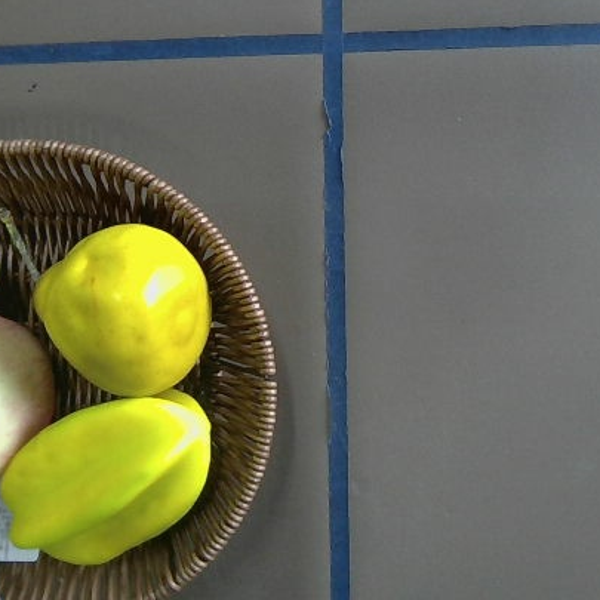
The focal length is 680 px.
camera to the pear distance pls
Answer: 0.276 metres
Tell me if the pear would slide into a 0.14 metres opening without touching the sides. Write 1 for yes and 0 for no.
Answer: 1
